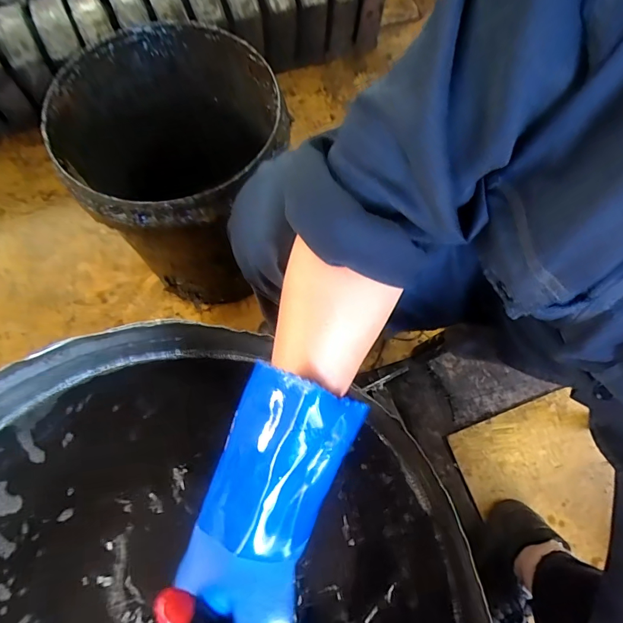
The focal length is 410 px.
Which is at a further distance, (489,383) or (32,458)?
(489,383)

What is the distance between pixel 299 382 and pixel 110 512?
0.290 meters

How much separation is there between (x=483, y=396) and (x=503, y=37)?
0.677 meters

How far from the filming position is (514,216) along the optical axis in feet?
0.746

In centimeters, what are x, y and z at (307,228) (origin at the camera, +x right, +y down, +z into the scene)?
(-0.3, -5.1, 25.2)

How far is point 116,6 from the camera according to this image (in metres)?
0.859

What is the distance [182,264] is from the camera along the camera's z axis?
2.020 ft

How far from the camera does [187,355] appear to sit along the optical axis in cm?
48.4

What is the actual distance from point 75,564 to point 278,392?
0.311 metres

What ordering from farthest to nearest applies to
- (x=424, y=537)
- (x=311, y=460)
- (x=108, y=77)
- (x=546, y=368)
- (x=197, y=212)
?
(x=108, y=77) > (x=197, y=212) > (x=424, y=537) > (x=546, y=368) > (x=311, y=460)

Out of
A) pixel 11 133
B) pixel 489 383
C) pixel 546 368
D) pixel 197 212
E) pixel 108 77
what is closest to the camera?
pixel 546 368

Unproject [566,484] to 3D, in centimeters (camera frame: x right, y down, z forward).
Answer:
(44.0, 29.8, 70.3)

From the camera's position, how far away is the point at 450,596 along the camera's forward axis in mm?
403

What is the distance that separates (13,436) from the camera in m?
0.438

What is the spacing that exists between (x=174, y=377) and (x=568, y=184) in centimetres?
42.0

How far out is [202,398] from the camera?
46.3 centimetres

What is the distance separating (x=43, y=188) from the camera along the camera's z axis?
0.867 metres

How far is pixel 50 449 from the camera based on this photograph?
1.422ft

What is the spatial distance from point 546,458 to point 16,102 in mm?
1274

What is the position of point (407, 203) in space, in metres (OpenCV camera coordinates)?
(0.053, -0.059, 0.224)

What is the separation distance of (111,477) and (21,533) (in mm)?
96

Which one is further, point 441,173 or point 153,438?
point 153,438

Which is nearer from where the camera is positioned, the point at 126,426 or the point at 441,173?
the point at 441,173
